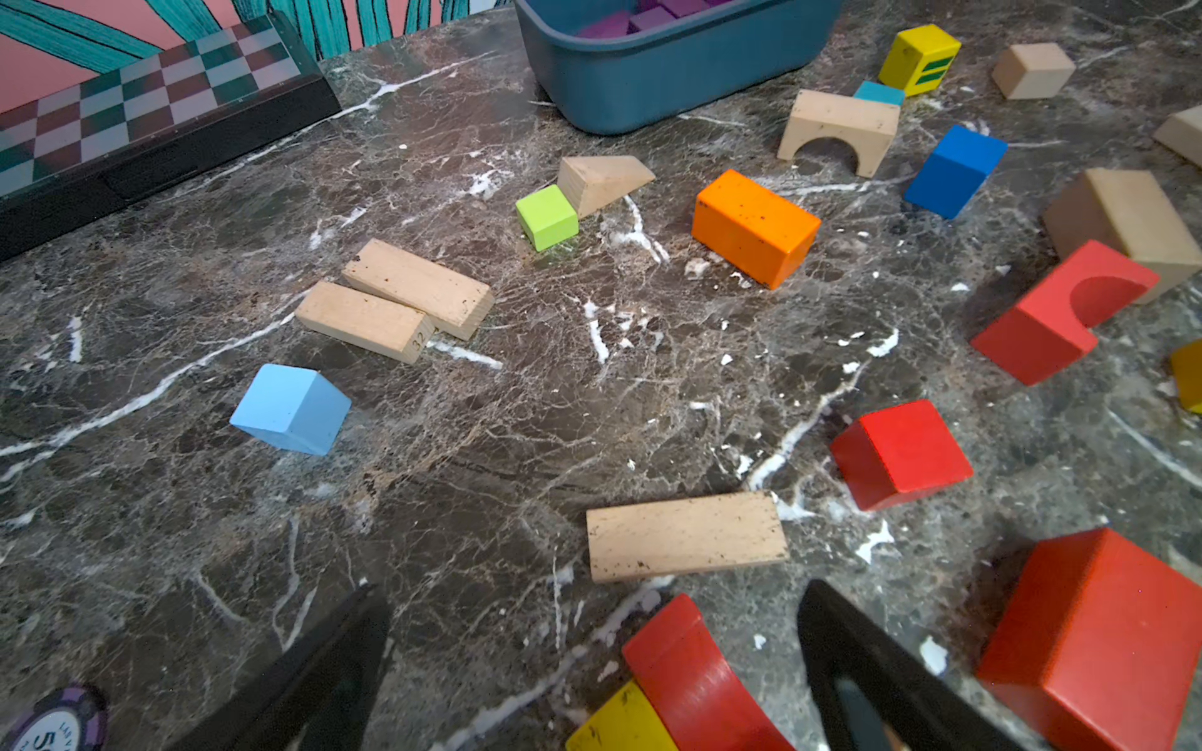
Q: To make the light blue block at (294, 408)'s bounding box enclose the plain wooden bar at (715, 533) as well, do you extend it on the right or left side?
A: right
Q: Is it false or true that the plain wooden bar lies on the side of the light blue block at (294, 408) opposite the left?
A: true
Q: If this photo were turned upside down, which would then appear higher in it: the plain wooden bar or the light blue block at (294, 408)?
A: the plain wooden bar
